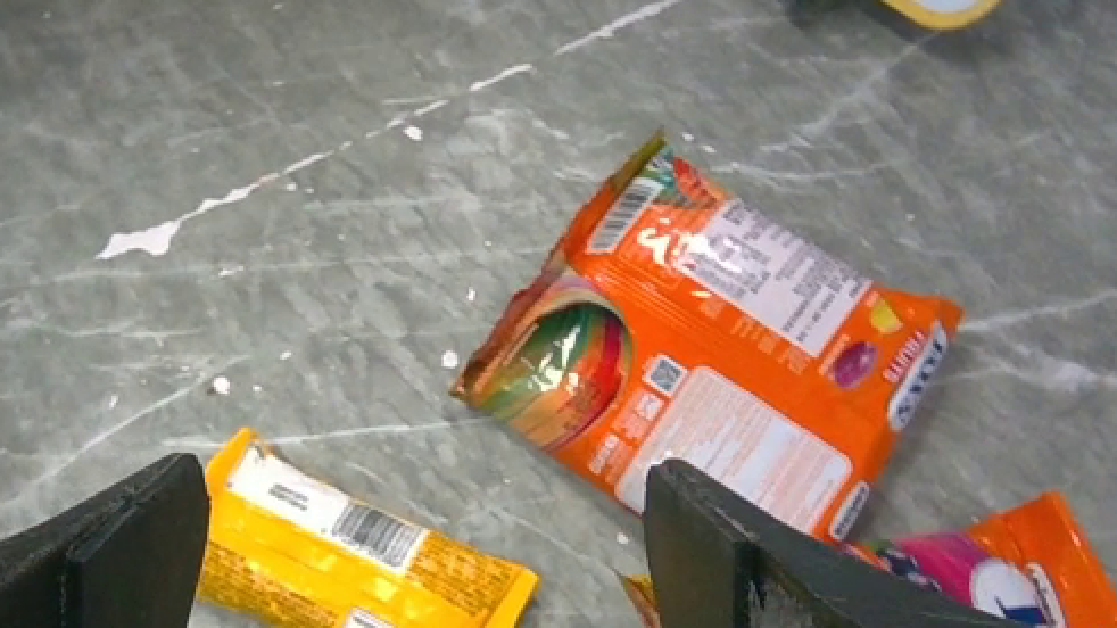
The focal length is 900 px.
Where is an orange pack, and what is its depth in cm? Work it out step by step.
Position in the image: (715, 362)
Endpoints: (546, 260), (886, 462)
Size in the image = √((886 − 546)² + (462 − 260)²) = 395 px
True size ≈ 14.2 cm
Distance = focal length × true size ÷ size in the image = 900 × 14.2 ÷ 395 = 32.4 cm
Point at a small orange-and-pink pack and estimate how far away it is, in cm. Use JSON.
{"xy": [1015, 590], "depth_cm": 29.1}
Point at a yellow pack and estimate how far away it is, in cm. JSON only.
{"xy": [362, 581], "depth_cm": 31.2}
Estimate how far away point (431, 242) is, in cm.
38.5
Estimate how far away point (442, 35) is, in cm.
42.5
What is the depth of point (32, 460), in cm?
36.5
